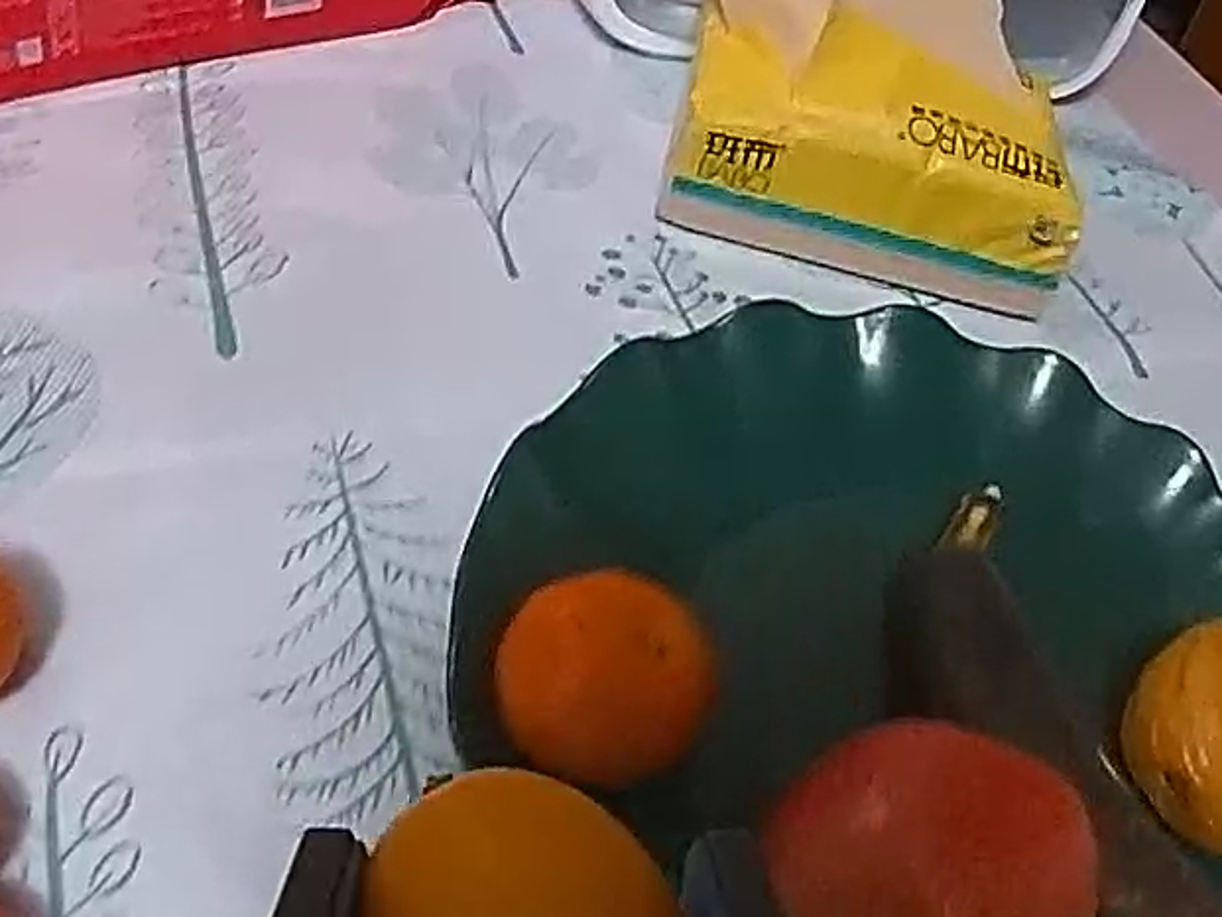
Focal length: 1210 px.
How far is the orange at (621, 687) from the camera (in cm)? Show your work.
Physical span ≈ 4.3 cm
Opposite edges: (507, 630), (700, 727)
Apparent span = √((700 − 507)² + (727 − 630)²) = 216 px
Distance = focal length × physical span / apparent span = 1210 × 4.3 / 216 = 24.1 cm
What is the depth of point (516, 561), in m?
0.271
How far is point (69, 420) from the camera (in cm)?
30.9
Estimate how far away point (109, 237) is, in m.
0.354
